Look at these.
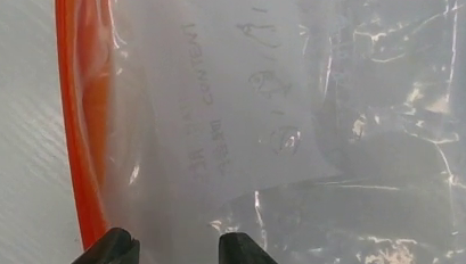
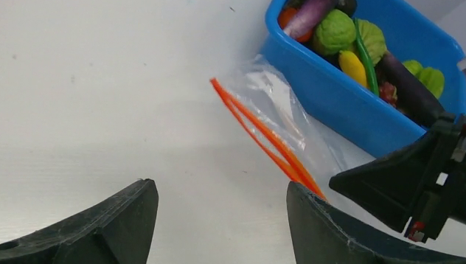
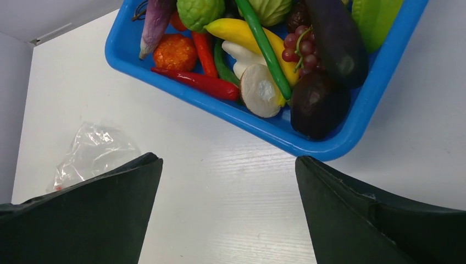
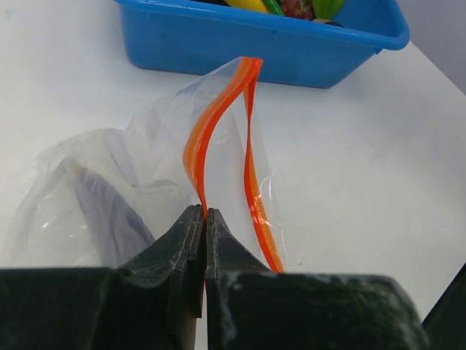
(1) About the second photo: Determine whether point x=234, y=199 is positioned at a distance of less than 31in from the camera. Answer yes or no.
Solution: yes
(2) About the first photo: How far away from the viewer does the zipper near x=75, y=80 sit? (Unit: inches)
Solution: 6.2in
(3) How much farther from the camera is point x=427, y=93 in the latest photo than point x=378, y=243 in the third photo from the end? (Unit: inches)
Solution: 20.9in
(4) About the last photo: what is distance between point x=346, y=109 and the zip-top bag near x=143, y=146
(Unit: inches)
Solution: 13.0in
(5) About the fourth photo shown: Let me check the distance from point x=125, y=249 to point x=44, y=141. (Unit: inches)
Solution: 6.1in
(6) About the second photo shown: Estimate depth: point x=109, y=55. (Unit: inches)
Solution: 18.4in
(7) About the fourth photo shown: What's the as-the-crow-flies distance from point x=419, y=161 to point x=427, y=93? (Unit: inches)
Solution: 6.7in
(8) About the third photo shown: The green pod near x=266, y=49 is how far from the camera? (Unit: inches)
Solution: 12.7in
